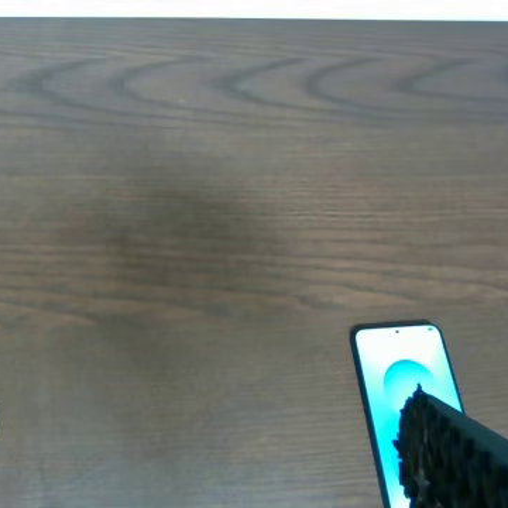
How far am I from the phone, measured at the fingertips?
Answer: From the fingertips, the distance to the phone comes to 12.4 in.
